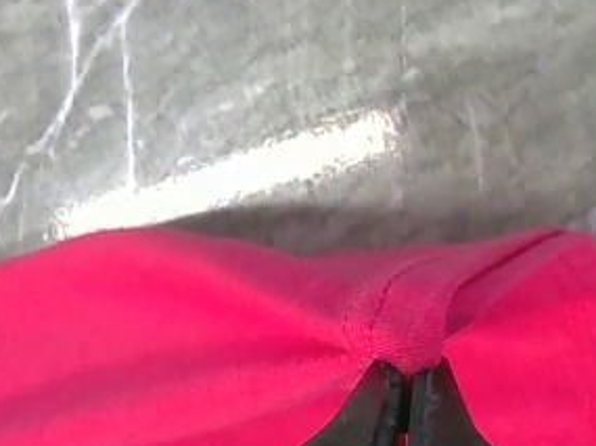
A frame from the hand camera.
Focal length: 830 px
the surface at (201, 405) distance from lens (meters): 0.286
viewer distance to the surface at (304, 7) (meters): 0.274
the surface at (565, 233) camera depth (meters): 0.250
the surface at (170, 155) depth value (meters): 0.298
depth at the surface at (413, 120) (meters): 0.265
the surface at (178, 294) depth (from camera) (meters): 0.290
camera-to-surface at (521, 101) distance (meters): 0.252
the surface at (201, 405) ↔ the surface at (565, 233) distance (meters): 0.135
